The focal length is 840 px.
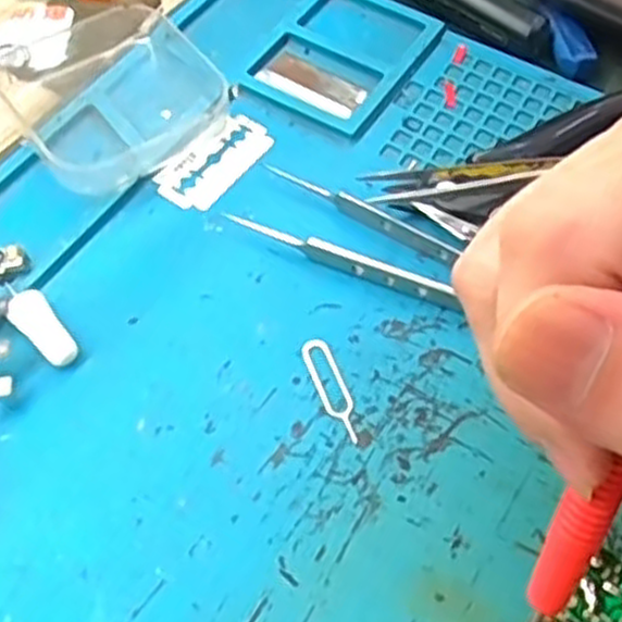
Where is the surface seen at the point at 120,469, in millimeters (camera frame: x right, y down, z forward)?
(-49, 41, 226)

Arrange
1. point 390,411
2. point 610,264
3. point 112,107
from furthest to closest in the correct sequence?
point 112,107, point 390,411, point 610,264

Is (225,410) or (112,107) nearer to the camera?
(225,410)

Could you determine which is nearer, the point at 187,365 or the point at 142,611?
the point at 142,611

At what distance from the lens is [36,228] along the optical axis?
26.2 cm

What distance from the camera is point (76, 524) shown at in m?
0.218

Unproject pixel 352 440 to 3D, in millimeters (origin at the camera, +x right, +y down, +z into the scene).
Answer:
(11, 35, 228)

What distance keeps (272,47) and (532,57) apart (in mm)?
97

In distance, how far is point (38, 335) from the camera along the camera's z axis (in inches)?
9.45

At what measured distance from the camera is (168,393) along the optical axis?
237 mm

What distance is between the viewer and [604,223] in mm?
125

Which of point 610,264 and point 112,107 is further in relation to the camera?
point 112,107

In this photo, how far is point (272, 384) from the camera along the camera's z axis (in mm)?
237

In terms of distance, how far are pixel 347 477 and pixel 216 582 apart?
0.134 ft

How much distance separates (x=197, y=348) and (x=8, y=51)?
14.7cm

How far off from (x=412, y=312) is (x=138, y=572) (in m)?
0.102

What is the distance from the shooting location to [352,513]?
21.8 cm

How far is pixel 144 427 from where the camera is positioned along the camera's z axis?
0.760ft

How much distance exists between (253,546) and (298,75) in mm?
168

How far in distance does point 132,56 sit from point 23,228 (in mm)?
78

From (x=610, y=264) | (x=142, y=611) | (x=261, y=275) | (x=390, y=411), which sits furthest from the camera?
(x=261, y=275)

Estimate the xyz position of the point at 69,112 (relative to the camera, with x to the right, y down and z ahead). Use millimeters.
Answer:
(-81, -67, 285)

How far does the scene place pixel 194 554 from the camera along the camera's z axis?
0.214 metres
